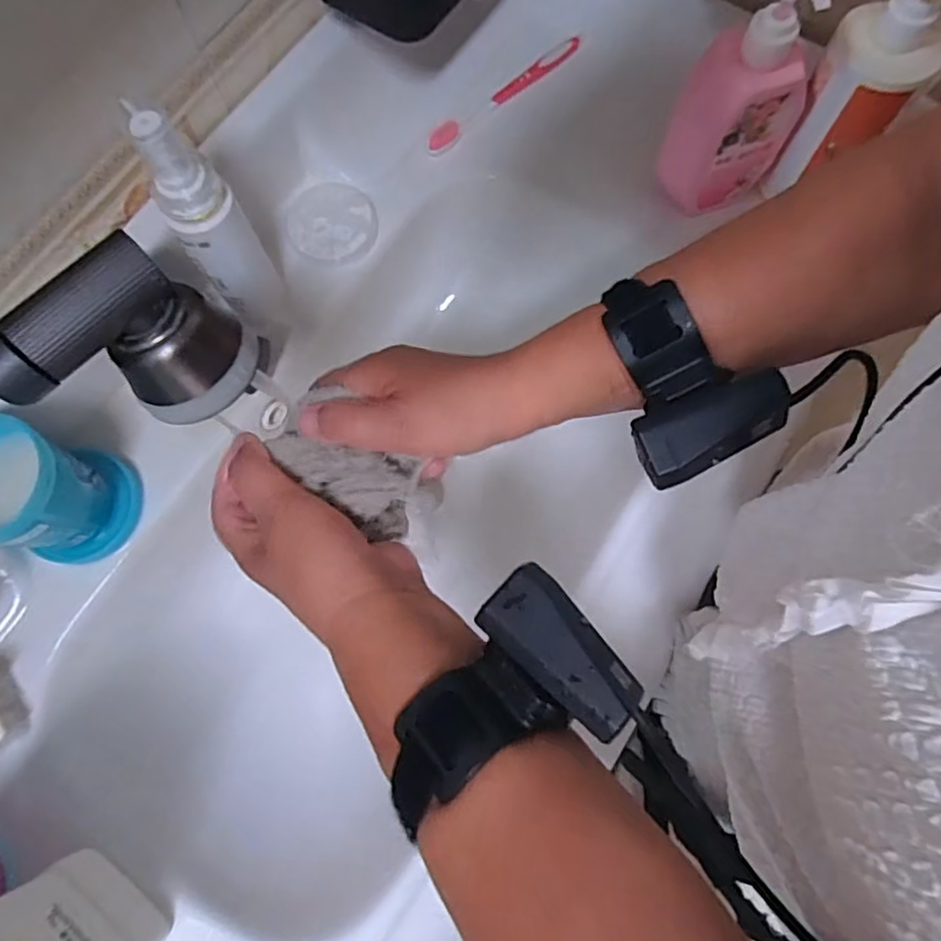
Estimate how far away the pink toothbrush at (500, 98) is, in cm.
55.0
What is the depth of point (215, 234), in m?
0.393
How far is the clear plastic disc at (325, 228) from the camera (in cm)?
51.2
